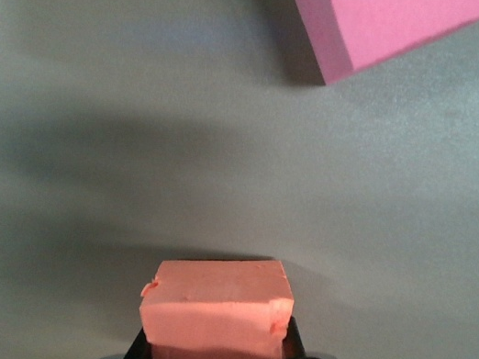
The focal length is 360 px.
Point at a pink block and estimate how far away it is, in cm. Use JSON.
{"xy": [362, 22], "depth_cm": 11.4}
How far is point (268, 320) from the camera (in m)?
0.134
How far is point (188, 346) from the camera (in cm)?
13.5
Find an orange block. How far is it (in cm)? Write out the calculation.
Pixel: (217, 316)
Opposite edges: (149, 341), (281, 341)
Span in the image = 281 - 149 = 132 px
Physical span: about 5.0 cm
Distance = focal length * physical span / span in the image = 360 * 5.0 / 132 = 13.6 cm
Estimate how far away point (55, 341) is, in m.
0.219
